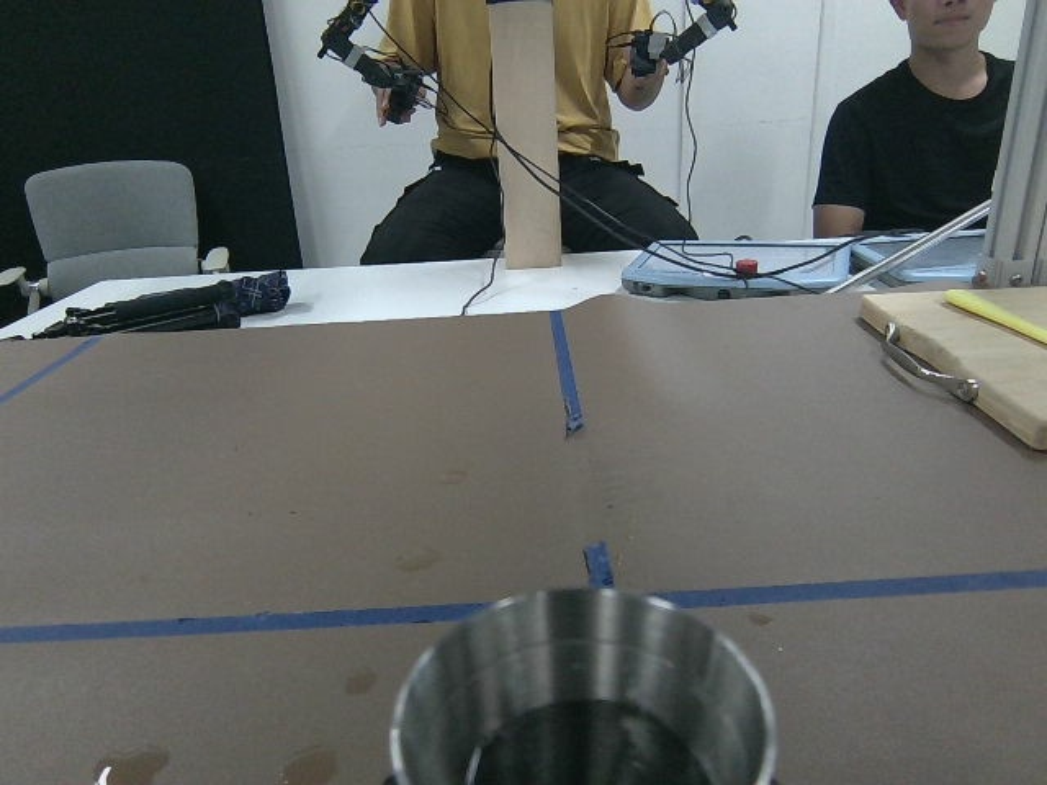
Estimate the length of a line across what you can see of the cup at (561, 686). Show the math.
Real span ~ 9.7 cm
Opposite edges: (401, 686), (764, 686)
Span in the image = 764 - 401 = 363 px
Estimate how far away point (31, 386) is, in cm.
56.3
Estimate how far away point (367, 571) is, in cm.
32.5
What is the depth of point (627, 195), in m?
1.48
